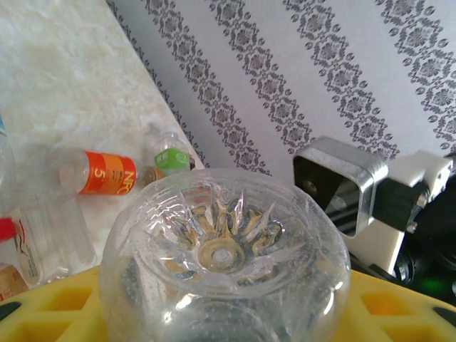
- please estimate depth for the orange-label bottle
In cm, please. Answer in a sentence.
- The distance from the camera to the orange-label bottle is 35.9 cm.
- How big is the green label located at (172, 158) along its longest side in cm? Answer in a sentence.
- The estimated length of the green label located at (172, 158) is 6.0 cm.
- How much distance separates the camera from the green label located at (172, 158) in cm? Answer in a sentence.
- From the viewpoint of this photo, the green label located at (172, 158) is 48.2 cm away.
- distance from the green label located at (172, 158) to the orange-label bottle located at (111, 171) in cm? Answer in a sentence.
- Measured in 3D, the distance from the green label located at (172, 158) to the orange-label bottle located at (111, 171) is 13.7 cm.
